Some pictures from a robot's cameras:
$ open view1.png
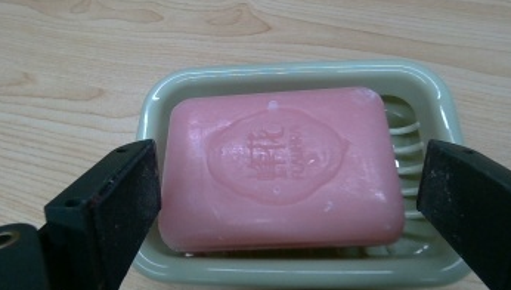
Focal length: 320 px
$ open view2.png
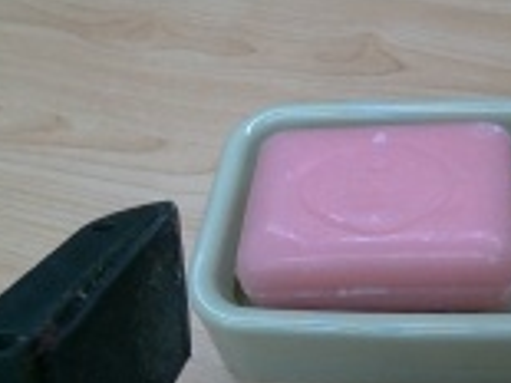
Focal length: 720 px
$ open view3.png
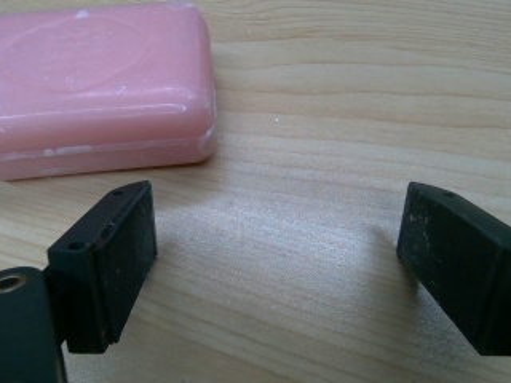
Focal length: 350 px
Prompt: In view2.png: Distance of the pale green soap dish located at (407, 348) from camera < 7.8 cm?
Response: No

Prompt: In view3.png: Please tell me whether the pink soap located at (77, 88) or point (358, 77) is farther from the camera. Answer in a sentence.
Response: I'd go with point (358, 77).

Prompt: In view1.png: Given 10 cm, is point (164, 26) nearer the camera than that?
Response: No

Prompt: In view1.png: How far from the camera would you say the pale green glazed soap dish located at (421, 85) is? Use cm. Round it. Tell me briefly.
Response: 12 cm, roughly.

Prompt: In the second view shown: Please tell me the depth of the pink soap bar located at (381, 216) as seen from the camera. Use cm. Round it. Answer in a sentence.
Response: I'd say 19 cm.

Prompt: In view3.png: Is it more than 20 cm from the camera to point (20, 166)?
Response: No

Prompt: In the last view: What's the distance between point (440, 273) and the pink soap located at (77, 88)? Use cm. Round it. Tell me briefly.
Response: About 10 cm.

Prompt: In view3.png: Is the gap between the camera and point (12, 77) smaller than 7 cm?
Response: No

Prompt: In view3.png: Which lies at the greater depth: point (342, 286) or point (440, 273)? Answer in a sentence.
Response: Point (342, 286) is the more distant one.

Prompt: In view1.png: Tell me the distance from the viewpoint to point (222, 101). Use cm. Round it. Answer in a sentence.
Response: I'd estimate 12 cm.

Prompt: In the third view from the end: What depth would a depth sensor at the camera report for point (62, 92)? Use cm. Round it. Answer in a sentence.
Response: The camera is 18 cm from point (62, 92).

